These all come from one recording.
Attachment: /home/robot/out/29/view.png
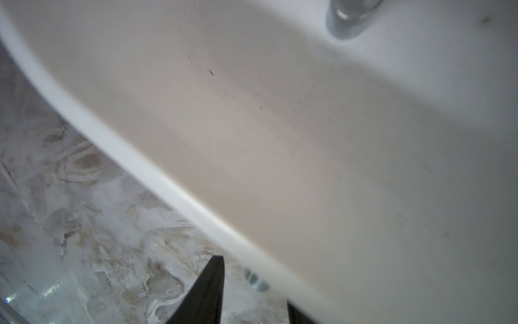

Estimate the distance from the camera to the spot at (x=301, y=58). 8.1 centimetres
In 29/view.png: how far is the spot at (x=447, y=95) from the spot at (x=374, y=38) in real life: 3.5 centimetres
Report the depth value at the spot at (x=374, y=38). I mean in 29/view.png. 7.3 centimetres
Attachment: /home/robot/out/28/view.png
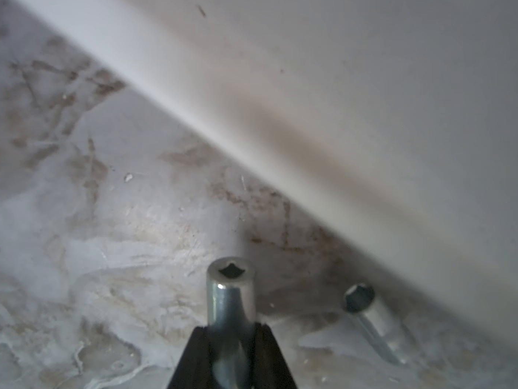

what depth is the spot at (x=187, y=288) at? 10.5 centimetres
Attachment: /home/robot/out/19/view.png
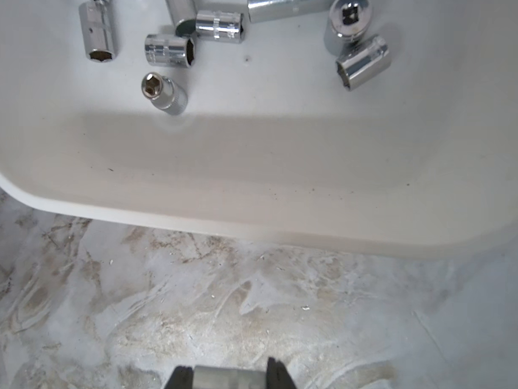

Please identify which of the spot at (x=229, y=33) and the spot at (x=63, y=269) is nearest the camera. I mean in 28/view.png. the spot at (x=229, y=33)
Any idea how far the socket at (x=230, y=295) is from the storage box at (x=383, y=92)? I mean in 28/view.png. 7.3 centimetres
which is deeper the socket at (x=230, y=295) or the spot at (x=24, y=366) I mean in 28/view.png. the spot at (x=24, y=366)
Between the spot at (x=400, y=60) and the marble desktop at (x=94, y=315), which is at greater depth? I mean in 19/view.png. the marble desktop at (x=94, y=315)
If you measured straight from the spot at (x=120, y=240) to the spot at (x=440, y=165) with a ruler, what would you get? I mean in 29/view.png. 20.1 centimetres
